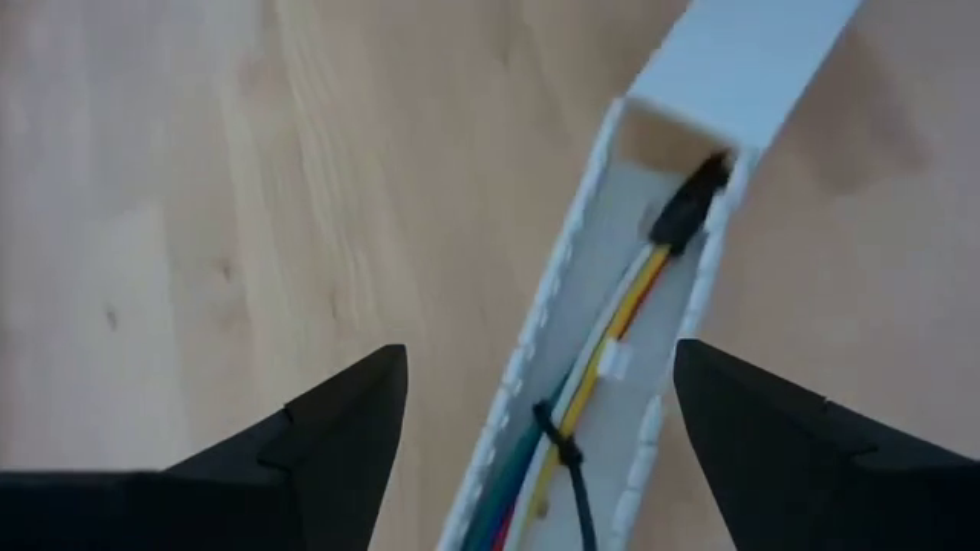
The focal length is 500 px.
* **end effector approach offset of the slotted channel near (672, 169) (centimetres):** 11.7
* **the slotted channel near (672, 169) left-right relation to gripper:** right
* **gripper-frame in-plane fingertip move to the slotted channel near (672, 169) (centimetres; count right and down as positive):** (6.5, -2.8)
